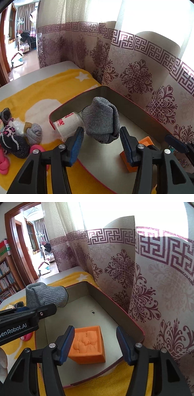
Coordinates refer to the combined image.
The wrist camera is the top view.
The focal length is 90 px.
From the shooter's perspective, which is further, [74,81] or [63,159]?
[74,81]

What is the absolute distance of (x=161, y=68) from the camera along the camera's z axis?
217 millimetres

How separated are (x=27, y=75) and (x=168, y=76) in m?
0.60

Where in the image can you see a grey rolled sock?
(33, 133)

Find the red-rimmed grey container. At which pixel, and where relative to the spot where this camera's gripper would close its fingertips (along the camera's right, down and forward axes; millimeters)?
(130, 104), offset (79, -27, 97)

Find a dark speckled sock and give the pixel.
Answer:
(17, 145)

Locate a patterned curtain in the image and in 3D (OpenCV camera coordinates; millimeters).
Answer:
(137, 74), at (144, -82, 299)

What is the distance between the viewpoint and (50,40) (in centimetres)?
39.4

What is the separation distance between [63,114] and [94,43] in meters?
0.32

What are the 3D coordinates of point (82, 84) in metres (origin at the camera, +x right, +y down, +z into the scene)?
(-0.054, -0.049, 0.349)

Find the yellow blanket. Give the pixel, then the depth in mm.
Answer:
(25,92), 286 mm

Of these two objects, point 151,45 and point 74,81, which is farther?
point 74,81

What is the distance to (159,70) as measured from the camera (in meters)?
0.23

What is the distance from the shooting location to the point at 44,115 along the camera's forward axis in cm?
22.8

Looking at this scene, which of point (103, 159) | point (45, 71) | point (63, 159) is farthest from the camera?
point (45, 71)

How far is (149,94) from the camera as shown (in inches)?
11.14

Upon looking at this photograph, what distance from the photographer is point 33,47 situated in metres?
2.99

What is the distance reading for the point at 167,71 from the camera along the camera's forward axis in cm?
20.0

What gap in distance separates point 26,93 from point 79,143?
33.2 centimetres

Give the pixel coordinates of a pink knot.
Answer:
(3, 164)

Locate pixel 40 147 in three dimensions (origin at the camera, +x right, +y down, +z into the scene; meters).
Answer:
(-0.120, 0.100, 0.141)

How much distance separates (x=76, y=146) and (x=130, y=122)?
19.5 centimetres

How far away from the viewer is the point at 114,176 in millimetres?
131
